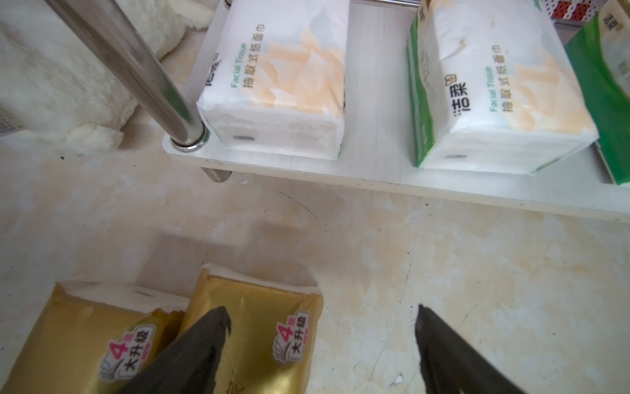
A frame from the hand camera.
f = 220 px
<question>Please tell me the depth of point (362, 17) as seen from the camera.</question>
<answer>I'd estimate 23.6 cm.</answer>
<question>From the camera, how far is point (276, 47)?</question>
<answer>Somewhere near 13.6 cm.</answer>
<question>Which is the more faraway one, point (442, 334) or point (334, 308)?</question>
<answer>It would be point (334, 308).</answer>
